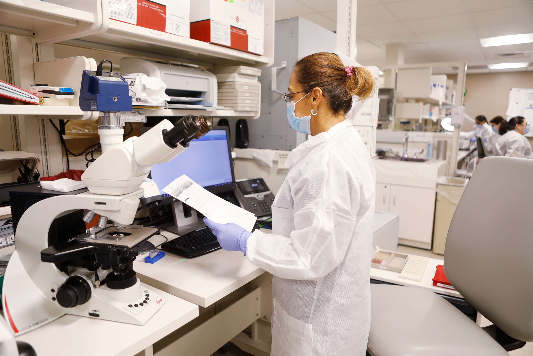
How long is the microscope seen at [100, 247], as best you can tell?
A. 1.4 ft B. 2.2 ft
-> B. 2.2 ft
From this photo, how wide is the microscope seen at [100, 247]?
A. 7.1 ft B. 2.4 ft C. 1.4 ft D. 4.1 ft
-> C. 1.4 ft
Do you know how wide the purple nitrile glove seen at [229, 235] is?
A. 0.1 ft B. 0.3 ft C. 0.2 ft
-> B. 0.3 ft
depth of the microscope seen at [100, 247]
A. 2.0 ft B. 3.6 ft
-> B. 3.6 ft
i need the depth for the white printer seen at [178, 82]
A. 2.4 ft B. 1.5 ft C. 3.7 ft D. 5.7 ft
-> D. 5.7 ft
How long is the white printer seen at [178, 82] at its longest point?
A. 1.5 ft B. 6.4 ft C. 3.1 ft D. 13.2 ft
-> A. 1.5 ft
